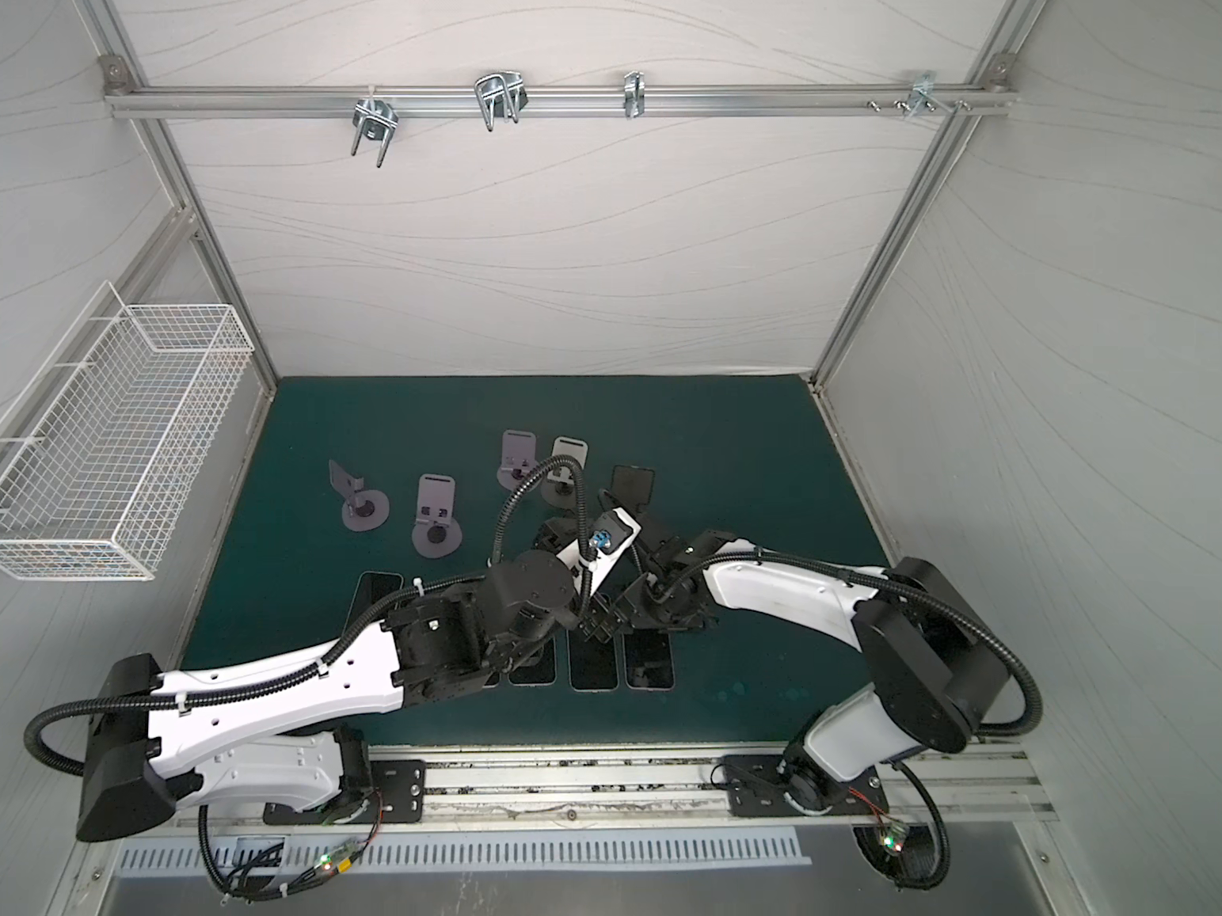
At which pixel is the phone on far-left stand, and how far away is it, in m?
(542, 672), 0.842 m
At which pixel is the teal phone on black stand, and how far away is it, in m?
(591, 672), 0.850 m
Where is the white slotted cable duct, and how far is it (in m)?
(350, 855), 0.697 m
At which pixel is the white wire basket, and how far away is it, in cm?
(100, 469), 69.8 cm
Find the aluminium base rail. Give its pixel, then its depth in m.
(991, 791), 0.756 m
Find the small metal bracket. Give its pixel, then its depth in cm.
(634, 98), 80.0 cm
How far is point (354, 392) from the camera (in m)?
1.222
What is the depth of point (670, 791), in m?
0.764
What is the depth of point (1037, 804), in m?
0.757
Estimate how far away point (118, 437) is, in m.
0.728
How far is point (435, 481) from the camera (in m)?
0.939
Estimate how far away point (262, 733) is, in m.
0.442
